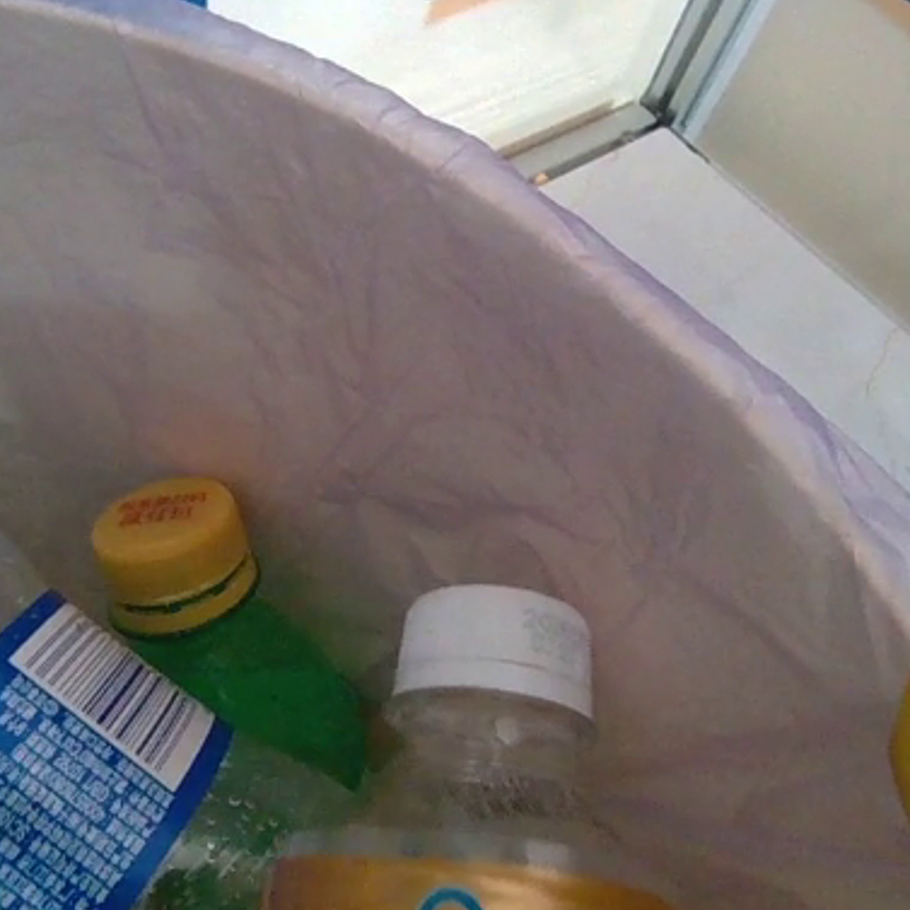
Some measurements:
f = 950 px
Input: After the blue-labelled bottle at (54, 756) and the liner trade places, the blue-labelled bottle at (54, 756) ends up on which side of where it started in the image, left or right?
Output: right
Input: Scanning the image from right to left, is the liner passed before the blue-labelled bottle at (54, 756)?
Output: yes
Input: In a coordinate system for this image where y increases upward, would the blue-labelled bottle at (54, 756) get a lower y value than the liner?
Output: yes
